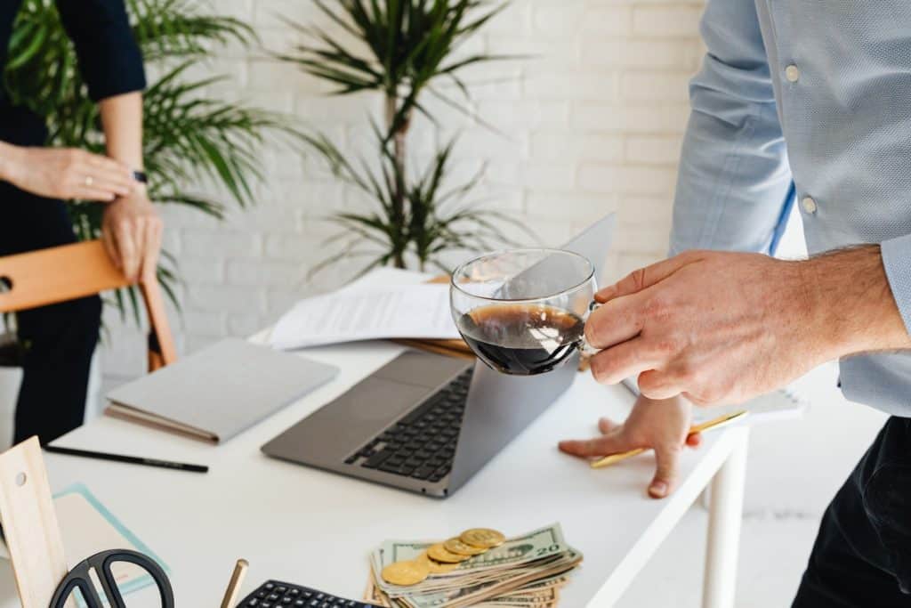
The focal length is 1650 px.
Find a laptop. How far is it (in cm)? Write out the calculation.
Pixel: (429, 414)
Edges: (276, 458), (609, 244)
Size in pixels = √((609 − 276)² + (458 − 244)²) = 396 px
Physical size ≈ 35.4 cm
Distance = focal length × physical size ÷ size in pixels = 1650 × 35.4 ÷ 396 = 147.5 cm
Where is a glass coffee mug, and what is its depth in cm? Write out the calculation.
Pixel: (524, 307)
Edges: (453, 316), (593, 298)
Size in pixels = √((593 − 453)² + (316 − 298)²) = 141 px
Physical size ≈ 10.4 cm
Distance = focal length × physical size ÷ size in pixels = 1650 × 10.4 ÷ 141 = 121.7 cm
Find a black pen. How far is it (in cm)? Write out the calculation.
Pixel: (126, 458)
Edges: (43, 448), (206, 469)
Size in pixels = √((206 − 43)² + (469 − 448)²) = 164 px
Physical size ≈ 14.4 cm
Distance = focal length × physical size ÷ size in pixels = 1650 × 14.4 ÷ 164 = 144.9 cm
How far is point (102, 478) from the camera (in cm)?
141.8
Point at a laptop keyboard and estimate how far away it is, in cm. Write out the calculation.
Pixel: (421, 437)
Edges: (378, 469), (473, 370)
Size in pixels = √((473 − 378)² + (469 − 370)²) = 137 px
Physical size ≈ 12.3 cm
Distance = focal length × physical size ÷ size in pixels = 1650 × 12.3 ÷ 137 = 148.1 cm
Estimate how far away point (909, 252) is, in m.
1.158
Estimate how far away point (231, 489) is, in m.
1.402
